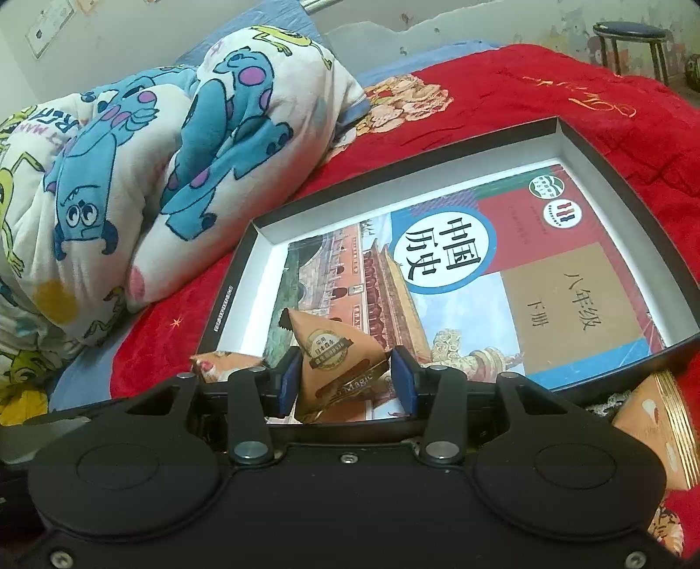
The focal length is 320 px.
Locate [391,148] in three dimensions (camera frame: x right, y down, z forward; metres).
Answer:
(0.055, -0.161, 0.389)

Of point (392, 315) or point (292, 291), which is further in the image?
point (292, 291)

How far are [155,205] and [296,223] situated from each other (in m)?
0.25

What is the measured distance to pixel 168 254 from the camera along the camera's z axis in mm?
380

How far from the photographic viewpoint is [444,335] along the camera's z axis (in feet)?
0.60

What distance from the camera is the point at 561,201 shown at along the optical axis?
7.85 inches

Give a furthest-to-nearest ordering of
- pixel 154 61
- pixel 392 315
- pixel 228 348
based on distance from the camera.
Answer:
pixel 154 61 > pixel 228 348 > pixel 392 315

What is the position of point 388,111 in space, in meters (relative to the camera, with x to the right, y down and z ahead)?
(0.066, -0.272, 0.490)

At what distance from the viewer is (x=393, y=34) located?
87.9 cm

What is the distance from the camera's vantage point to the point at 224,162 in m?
0.36

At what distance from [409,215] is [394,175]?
0.04 m

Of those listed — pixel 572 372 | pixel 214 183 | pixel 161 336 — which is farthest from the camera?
pixel 214 183

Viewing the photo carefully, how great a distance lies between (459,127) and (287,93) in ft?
0.70

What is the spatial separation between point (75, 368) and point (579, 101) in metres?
0.94

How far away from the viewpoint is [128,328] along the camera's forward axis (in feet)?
1.44

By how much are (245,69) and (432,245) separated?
326 millimetres

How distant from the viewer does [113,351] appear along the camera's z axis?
412 mm

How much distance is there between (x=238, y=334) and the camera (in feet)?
0.88

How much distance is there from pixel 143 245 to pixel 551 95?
1.891 feet

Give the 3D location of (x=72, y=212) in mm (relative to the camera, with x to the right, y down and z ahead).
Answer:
(-373, -85, 317)

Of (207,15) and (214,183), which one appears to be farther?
(207,15)

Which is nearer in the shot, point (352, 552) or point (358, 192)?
point (352, 552)

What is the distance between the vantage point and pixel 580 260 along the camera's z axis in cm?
16.6
